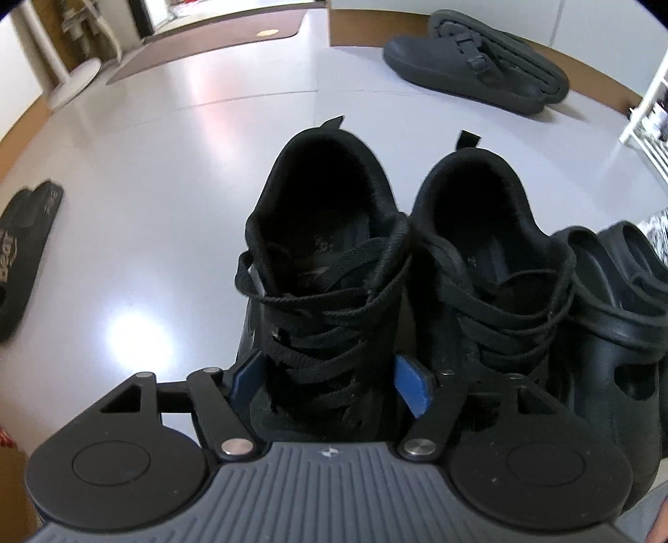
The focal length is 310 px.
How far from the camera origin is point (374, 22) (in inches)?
17.85

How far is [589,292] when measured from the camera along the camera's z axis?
0.17 metres

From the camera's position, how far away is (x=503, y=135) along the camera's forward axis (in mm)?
358

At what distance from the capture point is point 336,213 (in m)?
0.18

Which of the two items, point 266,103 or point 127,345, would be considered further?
point 266,103

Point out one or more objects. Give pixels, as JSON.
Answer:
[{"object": "black sneaker", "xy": [326, 267]}]

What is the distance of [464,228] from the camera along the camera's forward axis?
0.21 metres

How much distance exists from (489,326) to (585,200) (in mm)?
346

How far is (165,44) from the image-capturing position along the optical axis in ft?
2.25

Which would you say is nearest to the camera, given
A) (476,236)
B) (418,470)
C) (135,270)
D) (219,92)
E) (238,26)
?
(418,470)

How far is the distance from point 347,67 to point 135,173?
1.299ft

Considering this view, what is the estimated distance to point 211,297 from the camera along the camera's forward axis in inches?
10.21

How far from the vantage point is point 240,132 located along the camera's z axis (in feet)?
1.22

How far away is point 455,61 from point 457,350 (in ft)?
1.51

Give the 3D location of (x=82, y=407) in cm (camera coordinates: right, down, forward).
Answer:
(-24.3, 12.2, 21.0)

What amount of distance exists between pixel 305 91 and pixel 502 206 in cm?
37.5

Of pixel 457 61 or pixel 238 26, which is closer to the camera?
pixel 457 61

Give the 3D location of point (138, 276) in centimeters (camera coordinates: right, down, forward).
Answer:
(-19.6, -0.6, 27.3)
